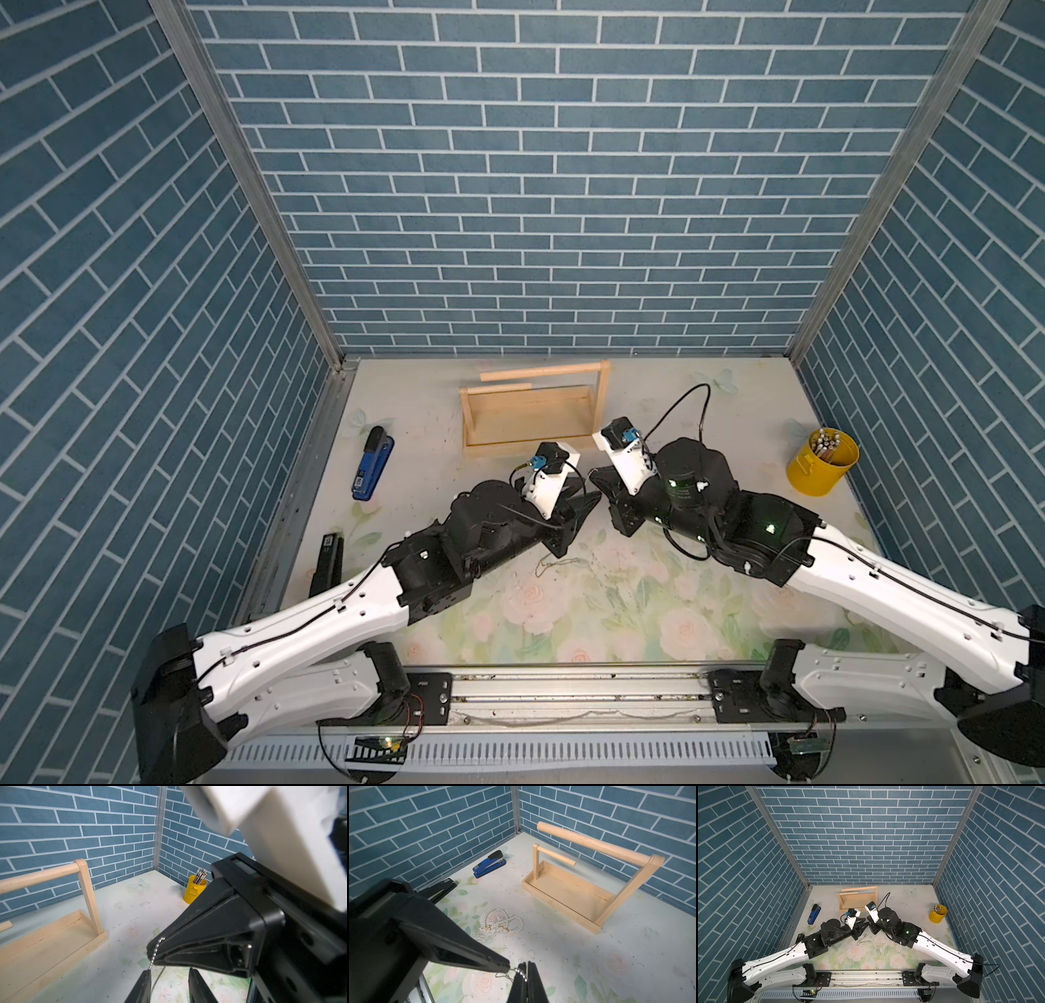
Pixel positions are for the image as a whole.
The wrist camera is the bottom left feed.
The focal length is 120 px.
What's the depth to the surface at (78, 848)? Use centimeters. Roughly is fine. roughly 49 centimeters
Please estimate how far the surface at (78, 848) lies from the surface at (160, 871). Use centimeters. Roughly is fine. roughly 48 centimeters
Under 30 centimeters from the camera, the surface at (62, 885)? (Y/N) N
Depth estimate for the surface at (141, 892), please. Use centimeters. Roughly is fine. roughly 63 centimeters
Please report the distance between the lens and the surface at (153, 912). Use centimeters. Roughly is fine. roughly 54 centimeters
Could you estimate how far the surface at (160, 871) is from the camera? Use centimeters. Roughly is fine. roughly 87 centimeters
